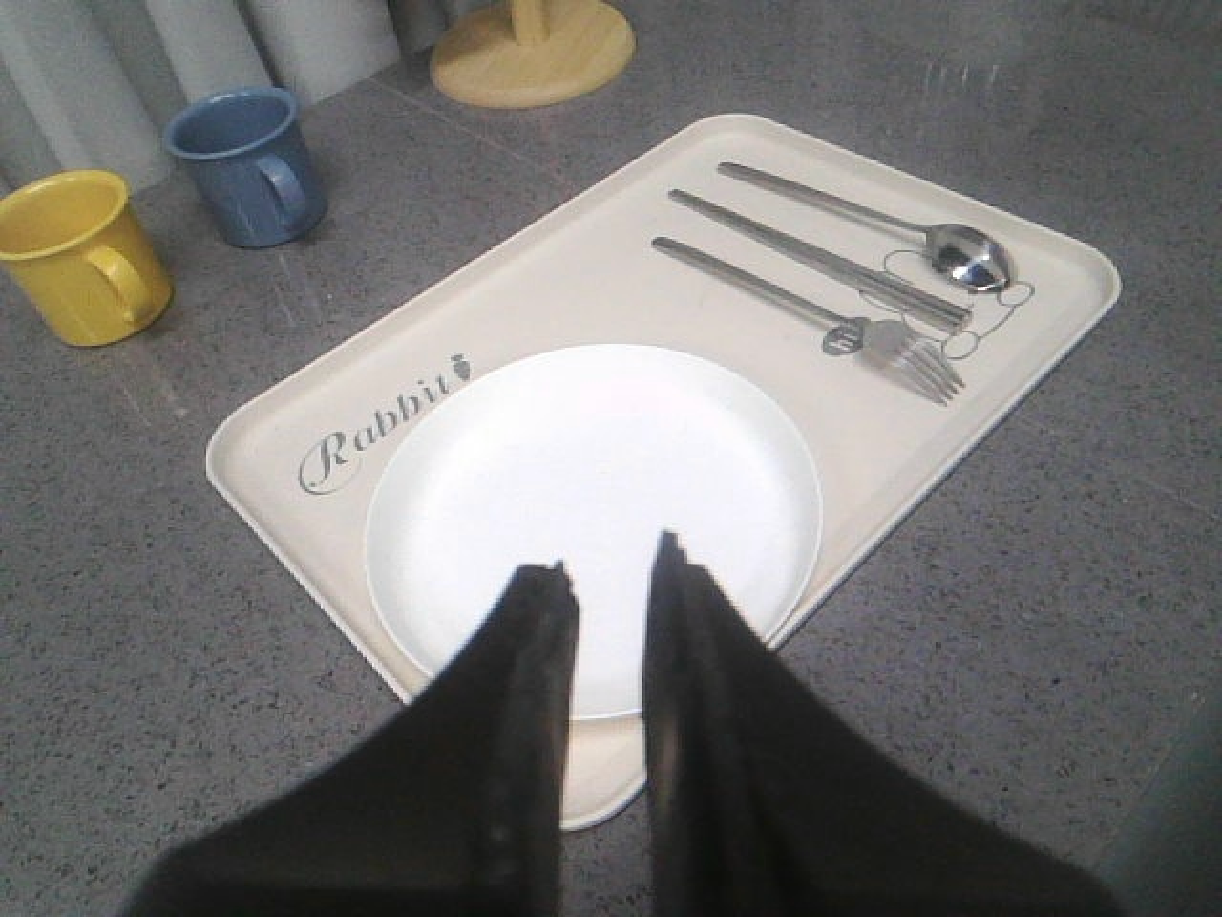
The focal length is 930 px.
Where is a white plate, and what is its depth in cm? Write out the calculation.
Pixel: (579, 453)
Edge pixels: (394, 639), (785, 414)
Size in the image = √((785 - 394)² + (639 - 414)²) = 451 px
True size ≈ 18.3 cm
Distance from the camera = focal length · true size / size in the image = 930 · 18.3 / 451 = 37.7 cm
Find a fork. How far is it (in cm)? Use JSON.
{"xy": [888, 344], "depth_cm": 44.6}
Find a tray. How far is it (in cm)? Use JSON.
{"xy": [298, 457], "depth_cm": 43.7}
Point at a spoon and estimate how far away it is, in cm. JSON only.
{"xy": [961, 253], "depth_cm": 47.3}
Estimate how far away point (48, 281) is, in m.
0.476
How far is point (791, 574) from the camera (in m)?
0.355
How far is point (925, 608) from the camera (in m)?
0.353
